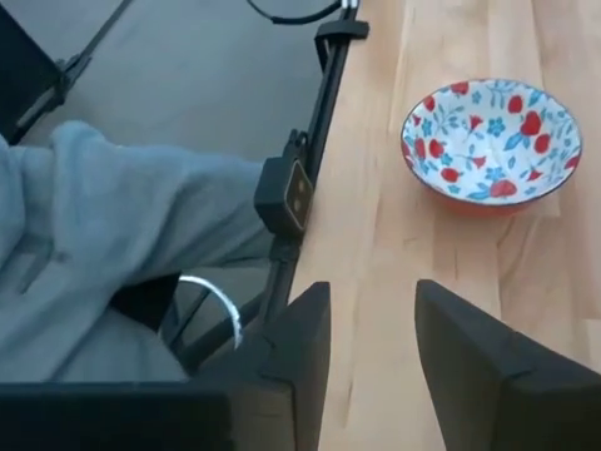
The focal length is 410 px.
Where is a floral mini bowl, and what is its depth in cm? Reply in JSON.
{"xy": [492, 142], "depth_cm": 33.2}
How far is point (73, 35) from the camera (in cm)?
235.8
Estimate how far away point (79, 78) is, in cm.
209.6
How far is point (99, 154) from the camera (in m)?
0.580
